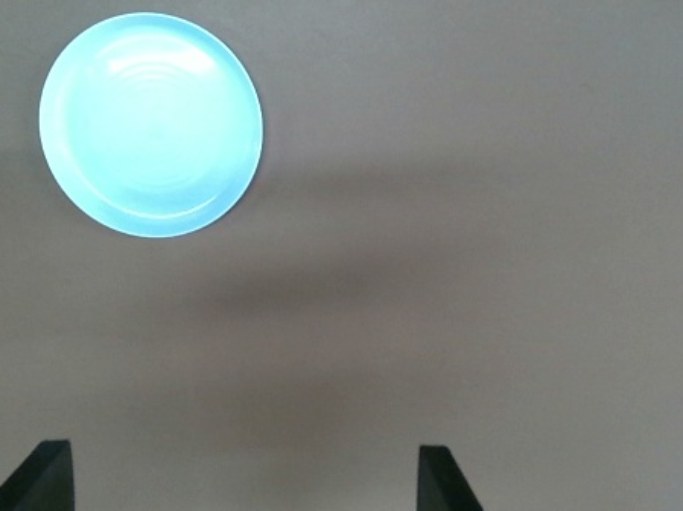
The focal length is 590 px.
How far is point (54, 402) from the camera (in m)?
0.574
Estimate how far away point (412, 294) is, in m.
0.555
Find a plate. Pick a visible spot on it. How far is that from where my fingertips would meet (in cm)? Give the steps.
Where the fingertips would meet: pixel (250, 459), depth ≈ 16.4 cm
Plate: pixel (149, 105), depth ≈ 50.1 cm
Forward = object depth - fingertip depth = 50.1 - 16.4 = 33.7 cm
Right of the fingertips ≈ -10.8 cm
Down from the fingertips ≈ -17.9 cm
Straight-line distance = √(forward² + right² + down²) = √(33.7² + (-10.8)² + (-17.9)²) = 39.7 cm
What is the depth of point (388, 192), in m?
0.529
